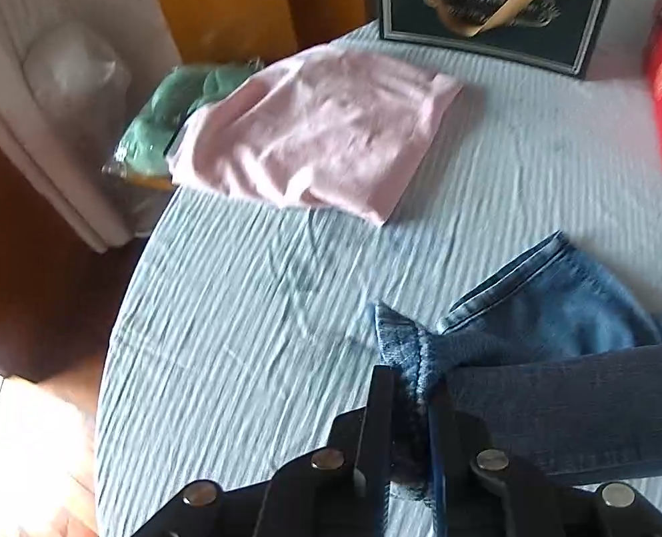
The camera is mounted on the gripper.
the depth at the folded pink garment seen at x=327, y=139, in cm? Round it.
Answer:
It's roughly 39 cm from the lens.
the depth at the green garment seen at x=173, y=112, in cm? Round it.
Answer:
It's roughly 68 cm from the lens.
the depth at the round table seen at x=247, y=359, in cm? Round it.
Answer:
It's roughly 32 cm from the lens.
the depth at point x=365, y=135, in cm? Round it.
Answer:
It's roughly 38 cm from the lens.
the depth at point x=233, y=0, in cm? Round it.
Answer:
It's roughly 64 cm from the lens.
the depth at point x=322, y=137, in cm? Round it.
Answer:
It's roughly 39 cm from the lens.
